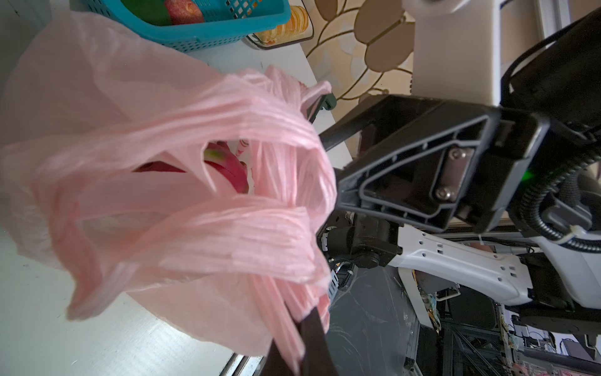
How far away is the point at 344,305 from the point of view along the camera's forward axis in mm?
462

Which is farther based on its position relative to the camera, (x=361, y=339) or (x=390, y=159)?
(x=361, y=339)

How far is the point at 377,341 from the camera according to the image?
53.2 cm

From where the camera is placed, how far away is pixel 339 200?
0.091 meters

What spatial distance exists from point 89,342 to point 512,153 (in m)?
0.347

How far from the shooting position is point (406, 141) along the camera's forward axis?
0.310 ft

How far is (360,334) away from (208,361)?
0.357 metres

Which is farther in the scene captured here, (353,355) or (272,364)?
(353,355)

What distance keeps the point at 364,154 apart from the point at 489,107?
0.062 metres

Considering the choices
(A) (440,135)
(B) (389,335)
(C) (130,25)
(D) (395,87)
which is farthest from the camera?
(B) (389,335)

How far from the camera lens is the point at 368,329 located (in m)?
0.511

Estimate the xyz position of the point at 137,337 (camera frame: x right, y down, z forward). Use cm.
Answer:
(-16.9, 14.6, 21.8)

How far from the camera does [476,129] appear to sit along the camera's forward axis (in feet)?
0.312

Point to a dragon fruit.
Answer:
(228, 166)

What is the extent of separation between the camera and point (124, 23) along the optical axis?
6.57 inches

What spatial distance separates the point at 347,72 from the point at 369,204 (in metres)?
0.558

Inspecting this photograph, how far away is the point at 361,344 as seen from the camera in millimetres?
480

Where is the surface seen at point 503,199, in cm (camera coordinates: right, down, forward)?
(10.4, 0.5, 10.7)
